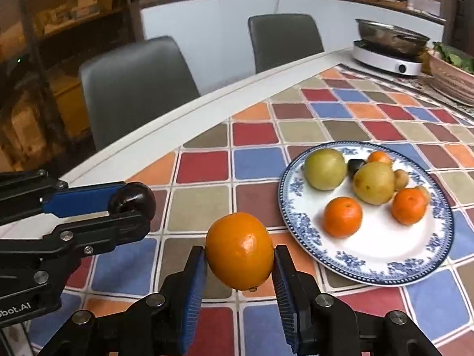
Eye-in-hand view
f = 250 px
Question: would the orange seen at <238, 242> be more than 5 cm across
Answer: No.

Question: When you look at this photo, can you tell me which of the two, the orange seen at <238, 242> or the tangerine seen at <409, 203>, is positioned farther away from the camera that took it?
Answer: The tangerine.

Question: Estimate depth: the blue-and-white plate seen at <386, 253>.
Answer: 21.2 cm.

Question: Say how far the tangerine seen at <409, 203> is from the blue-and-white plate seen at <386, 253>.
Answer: 5.9 cm.

